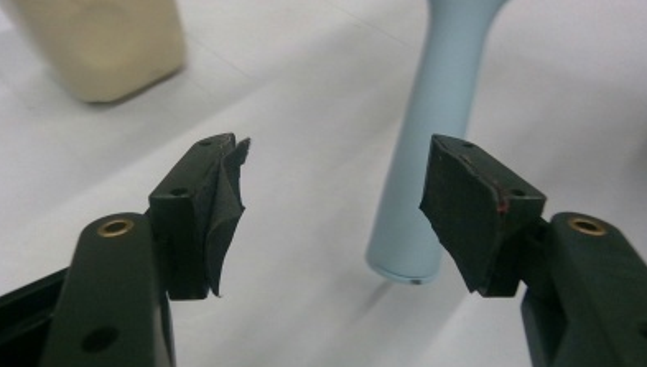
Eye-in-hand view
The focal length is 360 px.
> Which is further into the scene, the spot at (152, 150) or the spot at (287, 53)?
spot at (287, 53)
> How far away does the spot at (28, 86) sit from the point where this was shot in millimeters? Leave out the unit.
233
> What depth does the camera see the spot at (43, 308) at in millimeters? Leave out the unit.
63
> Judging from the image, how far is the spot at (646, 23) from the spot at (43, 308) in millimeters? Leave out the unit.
479
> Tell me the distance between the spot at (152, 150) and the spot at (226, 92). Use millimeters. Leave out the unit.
65
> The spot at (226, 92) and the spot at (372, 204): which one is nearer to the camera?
spot at (372, 204)
